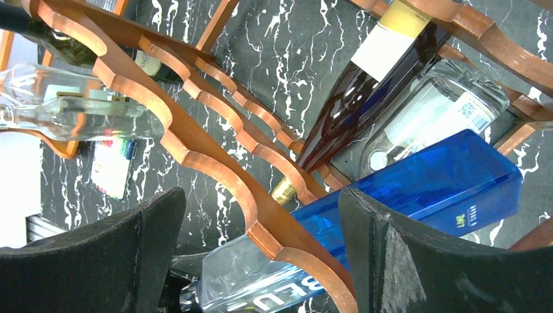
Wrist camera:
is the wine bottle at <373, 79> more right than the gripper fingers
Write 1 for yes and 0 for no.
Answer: 1
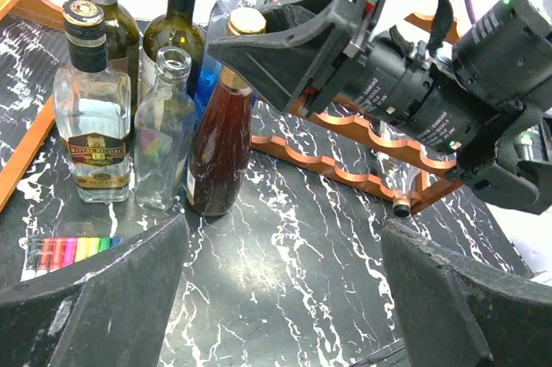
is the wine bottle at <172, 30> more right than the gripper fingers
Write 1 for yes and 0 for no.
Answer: 0
